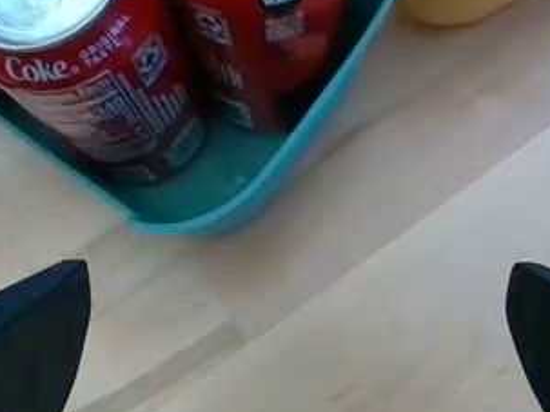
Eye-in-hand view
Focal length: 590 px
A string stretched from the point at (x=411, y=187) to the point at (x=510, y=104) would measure six centimetres.
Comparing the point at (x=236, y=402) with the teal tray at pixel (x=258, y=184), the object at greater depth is the point at (x=236, y=402).
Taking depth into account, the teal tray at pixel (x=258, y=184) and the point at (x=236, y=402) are eleven centimetres apart.
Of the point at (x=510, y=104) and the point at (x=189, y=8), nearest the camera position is the point at (x=189, y=8).
